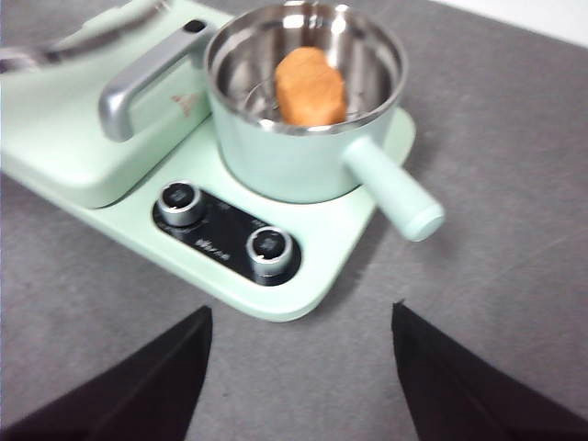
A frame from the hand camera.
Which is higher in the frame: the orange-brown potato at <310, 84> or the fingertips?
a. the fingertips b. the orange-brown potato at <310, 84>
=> b
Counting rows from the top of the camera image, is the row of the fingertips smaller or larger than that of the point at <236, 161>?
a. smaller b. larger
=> b
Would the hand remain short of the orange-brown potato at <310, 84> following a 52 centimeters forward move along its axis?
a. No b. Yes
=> a
